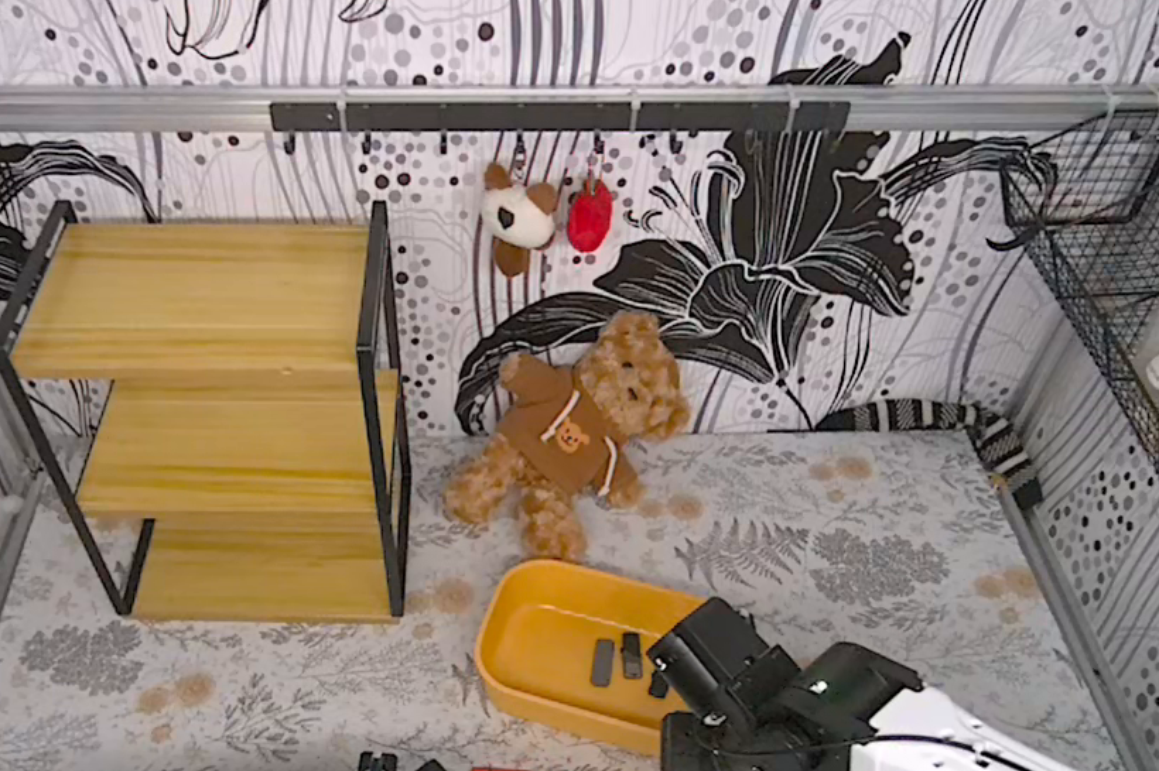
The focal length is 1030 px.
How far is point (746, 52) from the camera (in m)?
0.924
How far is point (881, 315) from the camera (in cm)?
114.7
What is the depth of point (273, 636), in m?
1.063
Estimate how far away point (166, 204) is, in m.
1.033
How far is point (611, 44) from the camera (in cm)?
91.7
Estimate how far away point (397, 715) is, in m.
1.007
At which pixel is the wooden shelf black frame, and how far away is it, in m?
(216, 407), 1.039 m
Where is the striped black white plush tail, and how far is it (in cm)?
(987, 428), 123.4 cm
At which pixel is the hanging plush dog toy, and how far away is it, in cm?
(522, 219), 96.3 cm
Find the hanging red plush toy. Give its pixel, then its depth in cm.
(591, 211), 95.9 cm
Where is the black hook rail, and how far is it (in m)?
(283, 115), 0.920 m
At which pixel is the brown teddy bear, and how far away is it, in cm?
(574, 434), 112.2 cm
